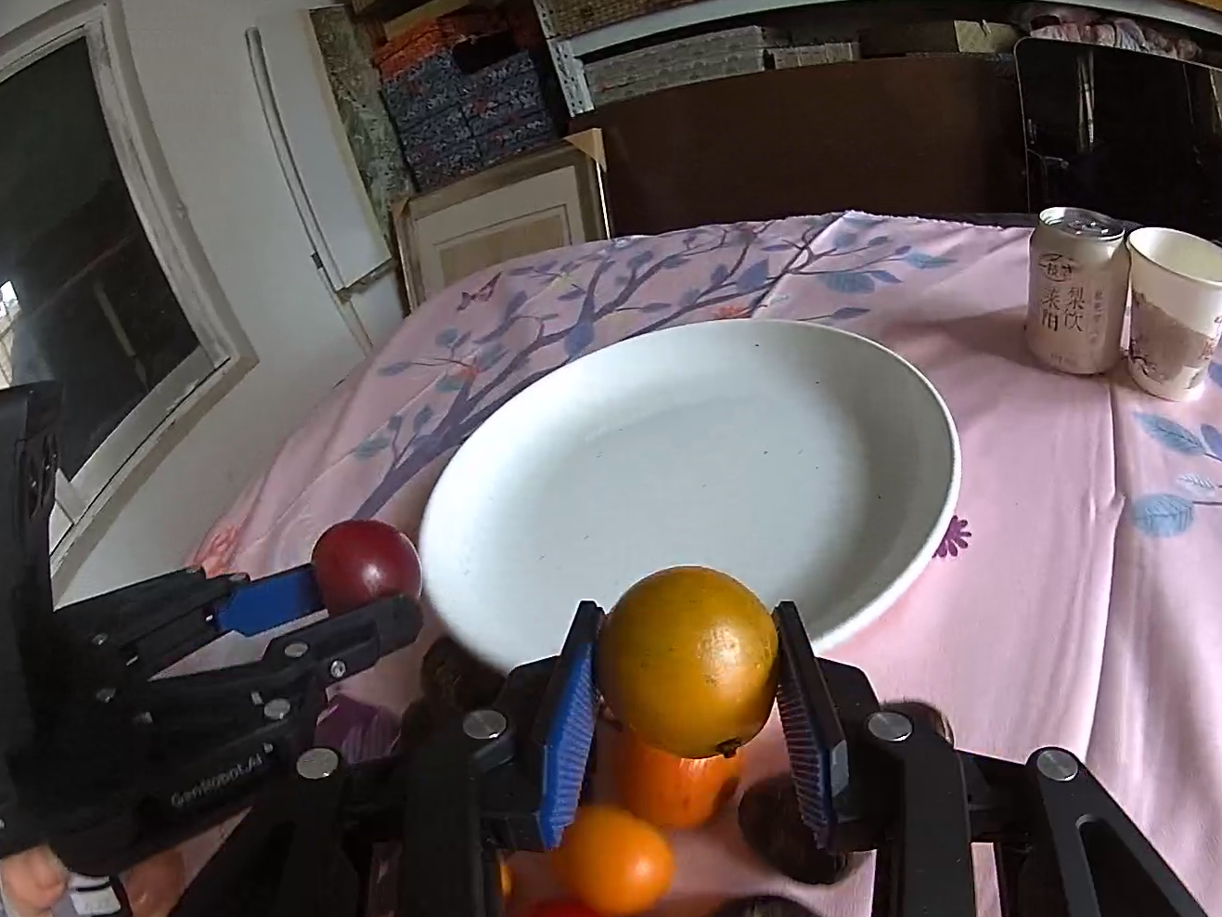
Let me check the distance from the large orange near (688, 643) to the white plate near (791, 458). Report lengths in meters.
Approx. 0.197m
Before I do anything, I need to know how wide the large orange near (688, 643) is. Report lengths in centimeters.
Approx. 3.3cm
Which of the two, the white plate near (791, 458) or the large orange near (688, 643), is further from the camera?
The white plate
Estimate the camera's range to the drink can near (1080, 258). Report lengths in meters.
Approx. 0.240m
